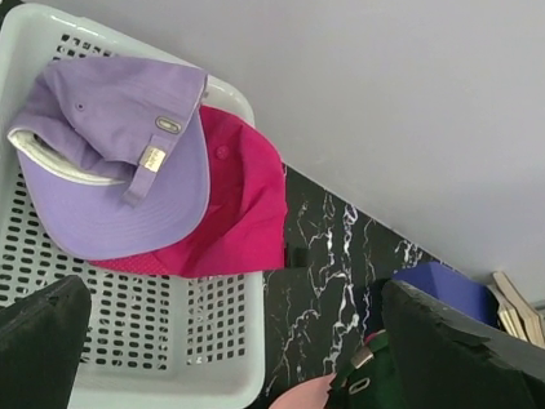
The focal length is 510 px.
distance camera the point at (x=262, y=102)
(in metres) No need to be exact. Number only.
0.64

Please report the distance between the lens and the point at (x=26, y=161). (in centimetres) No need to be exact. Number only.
43

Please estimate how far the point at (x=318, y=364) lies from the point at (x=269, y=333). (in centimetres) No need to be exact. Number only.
8

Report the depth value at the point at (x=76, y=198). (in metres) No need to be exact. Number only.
0.46

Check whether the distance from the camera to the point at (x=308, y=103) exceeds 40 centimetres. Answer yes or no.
yes

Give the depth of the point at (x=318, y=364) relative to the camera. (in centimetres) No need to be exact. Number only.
62

